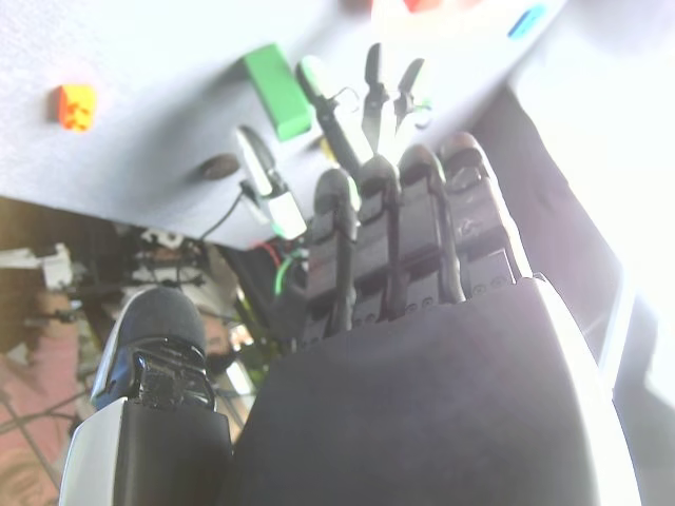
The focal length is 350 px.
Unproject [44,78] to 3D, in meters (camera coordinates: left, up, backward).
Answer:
(0.184, 0.111, -0.196)

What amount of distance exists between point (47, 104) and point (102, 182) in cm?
10.6

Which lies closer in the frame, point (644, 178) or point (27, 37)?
point (27, 37)

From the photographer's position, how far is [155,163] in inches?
12.74

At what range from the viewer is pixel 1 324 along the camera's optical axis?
0.938m

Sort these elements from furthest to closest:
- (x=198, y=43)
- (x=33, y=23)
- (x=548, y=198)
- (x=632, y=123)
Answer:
(x=548, y=198), (x=632, y=123), (x=198, y=43), (x=33, y=23)

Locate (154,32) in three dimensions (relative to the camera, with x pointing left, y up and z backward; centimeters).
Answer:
(12.5, 14.4, -20.7)

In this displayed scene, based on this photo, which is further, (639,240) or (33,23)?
(639,240)

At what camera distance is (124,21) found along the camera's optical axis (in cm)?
19.2

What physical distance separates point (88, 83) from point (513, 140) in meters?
0.707

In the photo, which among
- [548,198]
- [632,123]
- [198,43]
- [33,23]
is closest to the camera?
[33,23]

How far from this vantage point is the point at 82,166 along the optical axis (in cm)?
27.6

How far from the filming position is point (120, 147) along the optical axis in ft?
0.918

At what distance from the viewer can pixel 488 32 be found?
0.424 m

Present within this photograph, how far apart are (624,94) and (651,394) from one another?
62.0cm

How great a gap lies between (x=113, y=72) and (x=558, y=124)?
0.619 meters

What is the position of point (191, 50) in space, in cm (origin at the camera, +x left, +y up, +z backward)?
(11.4, 14.8, -23.2)

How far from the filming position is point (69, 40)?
0.184 m

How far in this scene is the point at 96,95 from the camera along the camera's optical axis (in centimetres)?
22.4

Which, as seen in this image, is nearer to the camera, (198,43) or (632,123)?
(198,43)

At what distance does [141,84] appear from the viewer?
23.7 centimetres

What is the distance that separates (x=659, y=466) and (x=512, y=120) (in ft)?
2.675

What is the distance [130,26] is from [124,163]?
0.136 m
